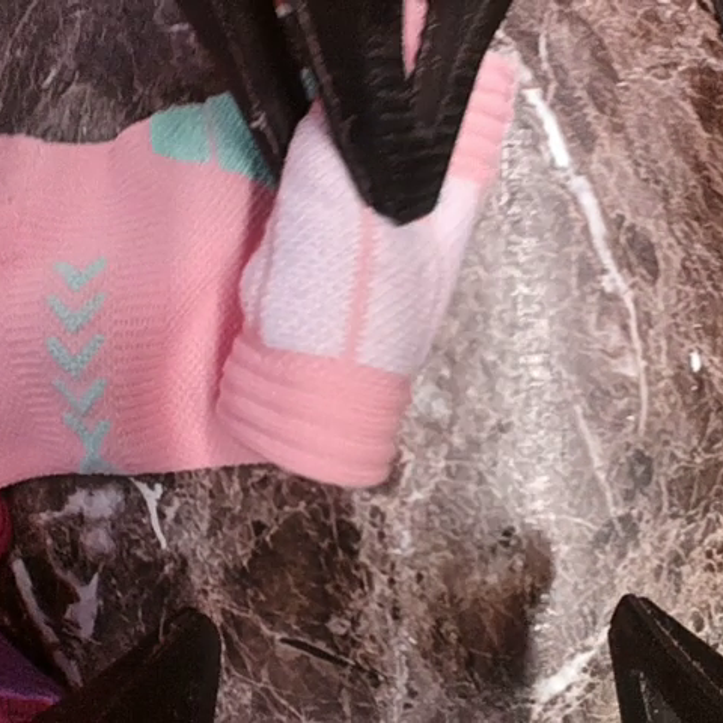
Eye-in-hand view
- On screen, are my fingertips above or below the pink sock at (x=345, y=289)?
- Below
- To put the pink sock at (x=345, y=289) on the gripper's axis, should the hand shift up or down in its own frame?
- Up
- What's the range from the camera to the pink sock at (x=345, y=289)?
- 7.8 centimeters
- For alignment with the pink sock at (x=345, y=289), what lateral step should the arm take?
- Left by 1.2 centimeters
